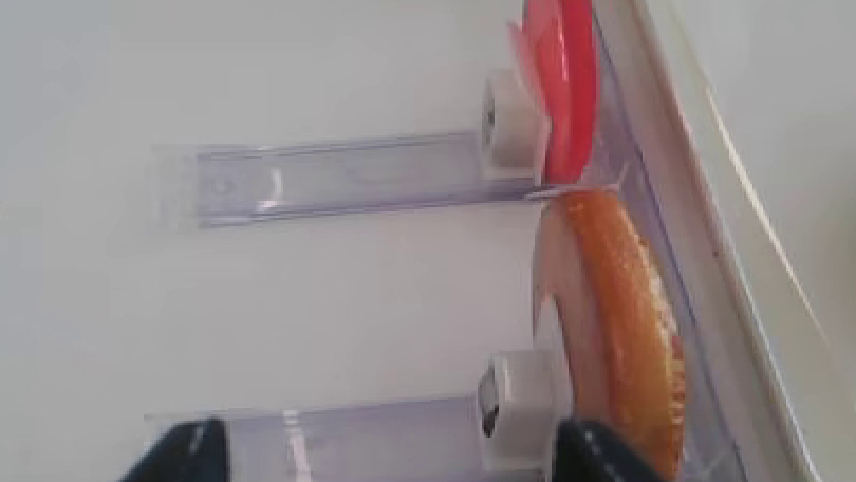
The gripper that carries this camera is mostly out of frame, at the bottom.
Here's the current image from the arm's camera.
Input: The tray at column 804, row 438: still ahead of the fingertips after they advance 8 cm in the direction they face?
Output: Yes
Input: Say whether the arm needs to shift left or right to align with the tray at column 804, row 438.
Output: Should be right.
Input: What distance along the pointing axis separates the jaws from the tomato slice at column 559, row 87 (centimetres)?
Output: 23.5 cm ahead.
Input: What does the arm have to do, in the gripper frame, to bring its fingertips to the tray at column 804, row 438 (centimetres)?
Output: It's 12.8 cm right, 10.5 cm down and 16.6 cm forward.
